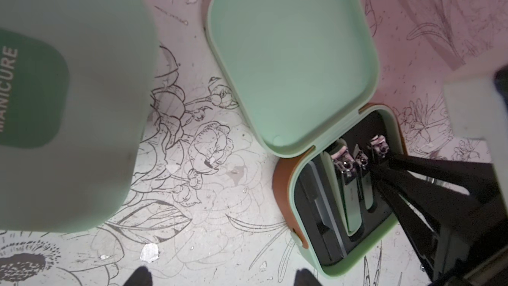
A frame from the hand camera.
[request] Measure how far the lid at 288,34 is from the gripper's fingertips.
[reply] 142 mm
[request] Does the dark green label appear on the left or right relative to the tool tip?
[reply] left
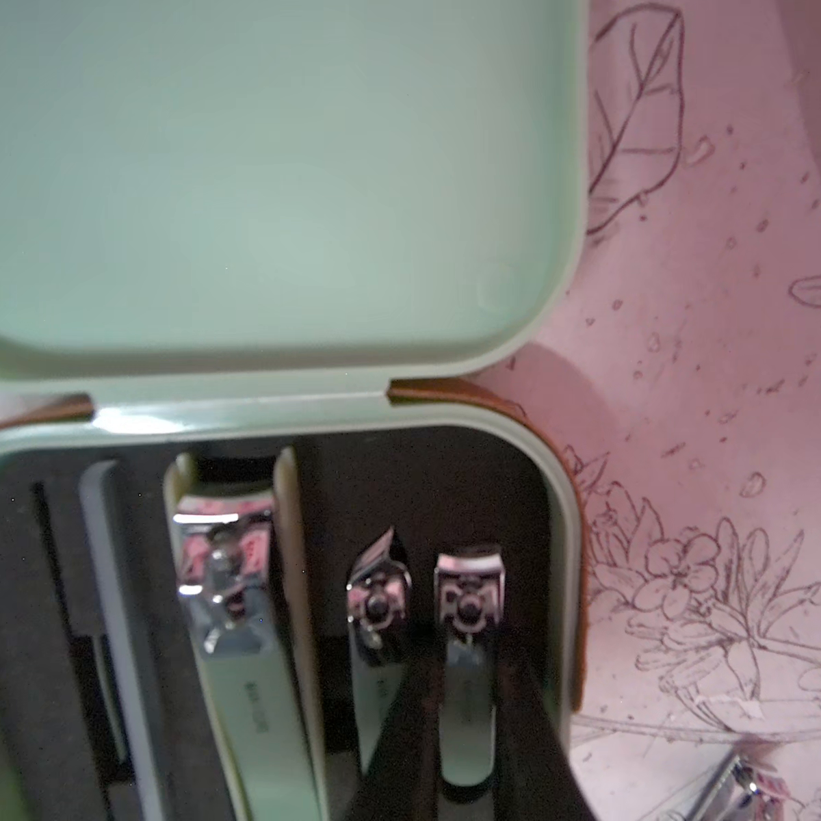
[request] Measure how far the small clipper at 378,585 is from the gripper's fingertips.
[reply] 28 mm
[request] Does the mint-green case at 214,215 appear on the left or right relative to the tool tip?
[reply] left
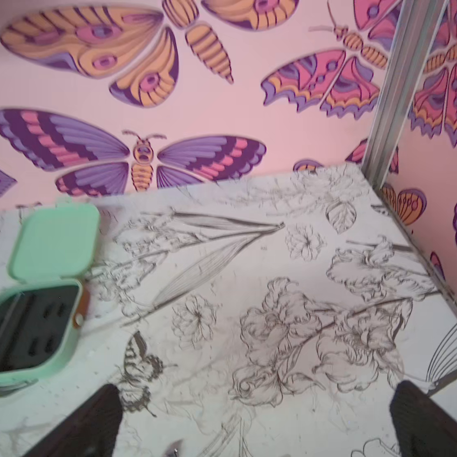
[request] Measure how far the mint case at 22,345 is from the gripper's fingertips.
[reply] 329 mm
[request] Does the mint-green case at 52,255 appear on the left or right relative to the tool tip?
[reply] left
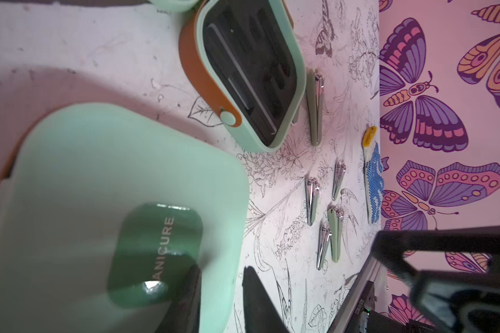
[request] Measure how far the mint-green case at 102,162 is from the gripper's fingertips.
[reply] 73 mm
